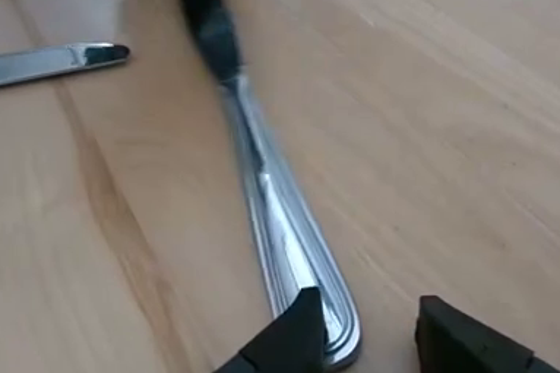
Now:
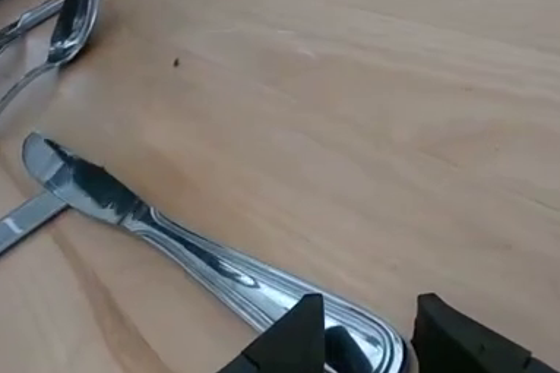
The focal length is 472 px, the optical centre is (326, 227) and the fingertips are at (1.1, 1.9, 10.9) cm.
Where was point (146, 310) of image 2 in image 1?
[145, 191]
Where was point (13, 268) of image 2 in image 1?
[2, 107]
